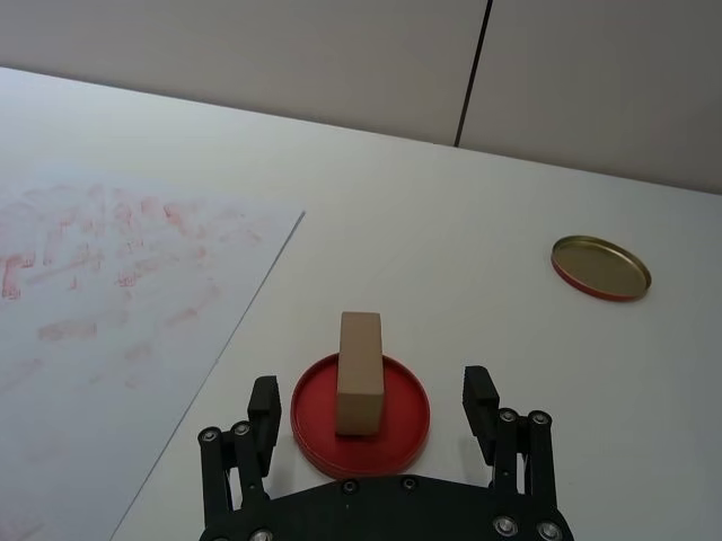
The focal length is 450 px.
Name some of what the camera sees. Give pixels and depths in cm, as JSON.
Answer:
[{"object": "stamp", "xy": [359, 371], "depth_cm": 18.1}]

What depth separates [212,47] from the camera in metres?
0.461

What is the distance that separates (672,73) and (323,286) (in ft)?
1.256

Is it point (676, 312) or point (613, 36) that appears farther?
point (613, 36)

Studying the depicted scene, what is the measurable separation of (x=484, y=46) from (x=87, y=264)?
38.4cm

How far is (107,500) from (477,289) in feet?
0.744

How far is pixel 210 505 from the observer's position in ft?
0.413

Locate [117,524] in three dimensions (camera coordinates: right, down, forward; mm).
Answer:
(-92, 96, 165)

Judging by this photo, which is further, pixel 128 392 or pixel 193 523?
pixel 128 392

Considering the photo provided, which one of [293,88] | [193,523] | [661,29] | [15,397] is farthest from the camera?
[293,88]

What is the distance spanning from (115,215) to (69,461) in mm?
179

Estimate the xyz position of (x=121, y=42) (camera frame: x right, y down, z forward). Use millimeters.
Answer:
(-260, -246, 471)

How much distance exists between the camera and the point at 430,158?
42.4 cm

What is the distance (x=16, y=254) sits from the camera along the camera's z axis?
269mm

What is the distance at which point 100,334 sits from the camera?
0.232 meters

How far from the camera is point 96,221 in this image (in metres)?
0.300

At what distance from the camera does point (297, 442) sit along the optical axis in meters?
0.190

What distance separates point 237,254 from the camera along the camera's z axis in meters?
0.291
